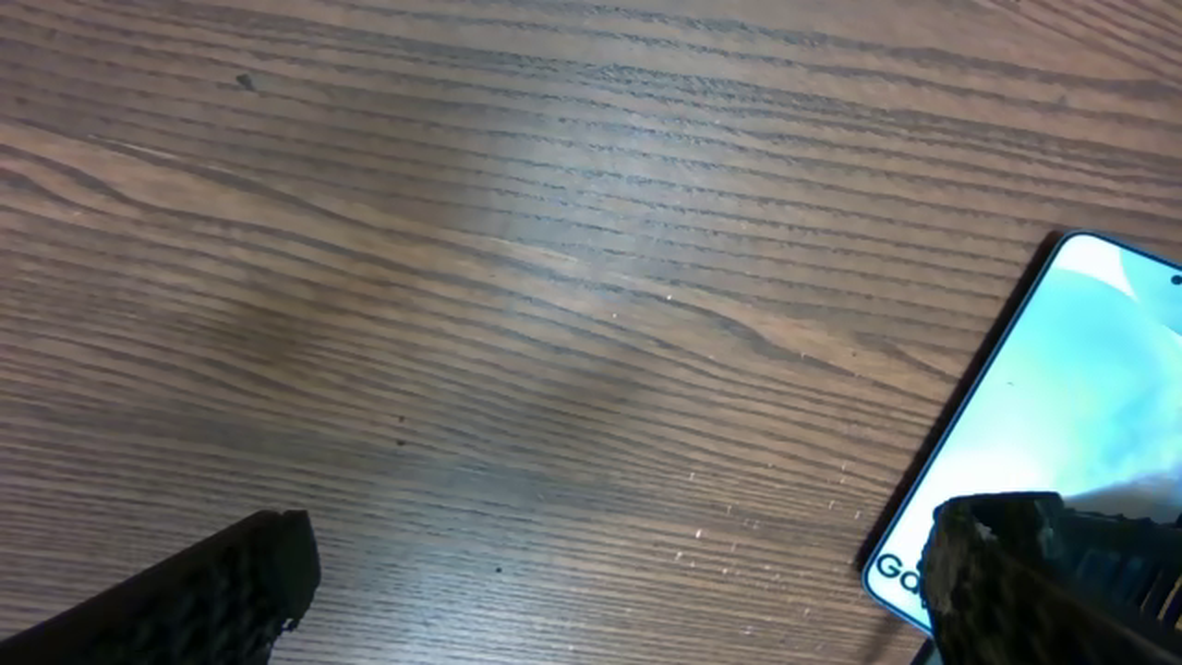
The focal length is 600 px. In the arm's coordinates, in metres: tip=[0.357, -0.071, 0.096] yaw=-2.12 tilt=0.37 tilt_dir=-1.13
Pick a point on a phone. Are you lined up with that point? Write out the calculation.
Phone: at (1072, 425)
Spot straight below the gripper: (523, 388)
Error right in the image ≈ 0.214 m
Error up in the image ≈ -0.022 m
Image right, in the arm's axes = (cos(yaw), sin(yaw)) = (cos(-2.12), sin(-2.12)) = (-0.522, -0.853)
Image up, in the arm's axes = (-sin(yaw), cos(yaw)) = (0.853, -0.522)
Move = error right × image right + error up × image up = 0.214 × (-0.522, -0.853) + (-0.022) × (0.853, -0.522) = (-0.130, -0.171) m
New position = tip + move = (0.357, -0.071) + (-0.130, -0.171) = (0.227, -0.242) m
Distance to move = √((-0.130)² + (-0.171)²) = 0.215 m
Lined up (within 0.02 m)? 0.215 ≥ 0.02, so no
